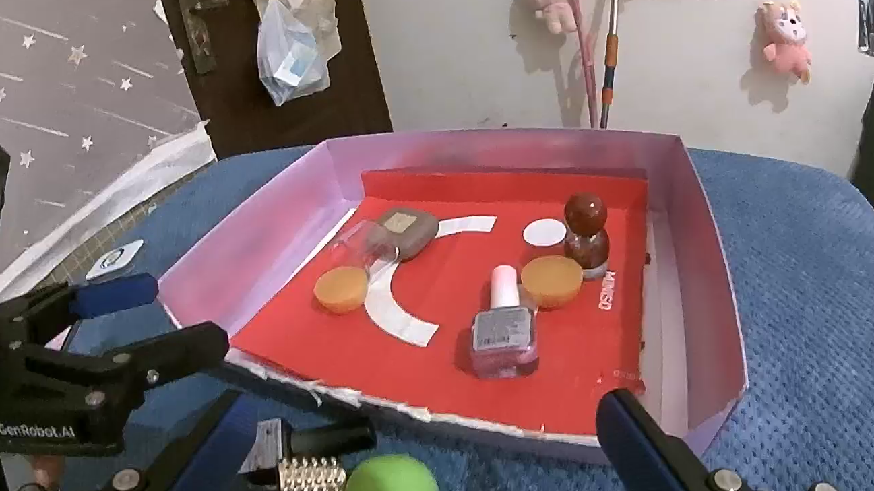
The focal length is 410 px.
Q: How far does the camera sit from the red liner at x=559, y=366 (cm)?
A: 20.5 cm
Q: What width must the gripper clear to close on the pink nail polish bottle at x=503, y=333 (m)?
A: 0.033 m
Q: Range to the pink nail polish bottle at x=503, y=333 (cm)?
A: 20.7 cm
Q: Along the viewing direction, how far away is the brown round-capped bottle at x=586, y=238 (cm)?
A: 23.8 cm
